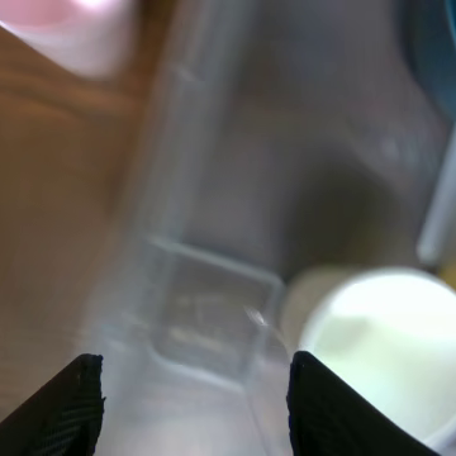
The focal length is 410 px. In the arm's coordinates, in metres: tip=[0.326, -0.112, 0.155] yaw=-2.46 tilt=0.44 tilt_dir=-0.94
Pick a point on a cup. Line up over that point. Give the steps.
Cup: at (408, 375)
Going straight down, the gripper lands at: (178, 277)
Gap right in the image ~ 0.107 m
Gap up in the image ~ -0.035 m
Image right, in the arm's axes = (cos(yaw), sin(yaw)) = (cos(-2.46), sin(-2.46)) = (-0.777, -0.630)
Image up, in the arm's axes = (-sin(yaw), cos(yaw)) = (0.630, -0.777)
Move = gap right * image right + gap up * image up = 0.107 * (-0.777, -0.630) + (-0.035) * (0.630, -0.777) = (-0.105, -0.040) m
Target = tip + move = (0.326, -0.112) + (-0.105, -0.040) = (0.221, -0.152) m
Distance to move = sqrt((-0.105)**2 + (-0.040)**2) = 0.112 m
Lined up to begin with (within 0.02 m)? 0.112 >= 0.02, so no
